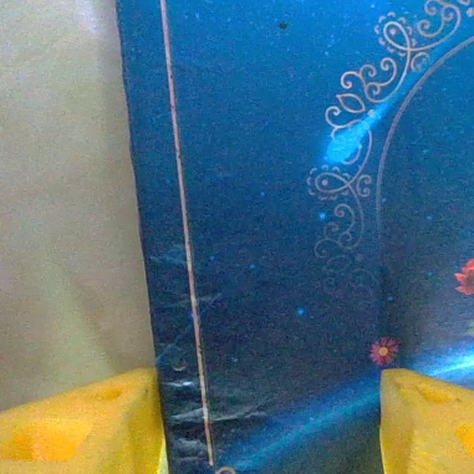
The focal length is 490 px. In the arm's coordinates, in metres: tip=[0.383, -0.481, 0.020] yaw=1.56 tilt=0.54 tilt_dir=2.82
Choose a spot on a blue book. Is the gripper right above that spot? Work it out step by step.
Blue book: at (276, 163)
Spot straight below the gripper: (270, 363)
Error right in the picture ≈ 0.000 m
Error up in the picture ≈ 0.038 m
Picture right, in the arm's axes = (cos(yaw), sin(yaw)) = (cos(1.56), sin(1.56)) = (0.011, 1.000)
Picture up, in the arm's axes = (-sin(yaw), cos(yaw)) = (-1.000, 0.011)
Move = error right · picture right + error up · picture up = 0.000 · (0.011, 1.000) + 0.038 · (-1.000, 0.011) = (-0.038, 0.000) m
Goal = tip + move = (0.383, -0.481) + (-0.038, 0.000) = (0.345, -0.481) m
Length of the move = √((-0.038)² + 0.000²) = 0.038 m
Lined up (within 0.02 m)? 0.038 ≥ 0.02, so no
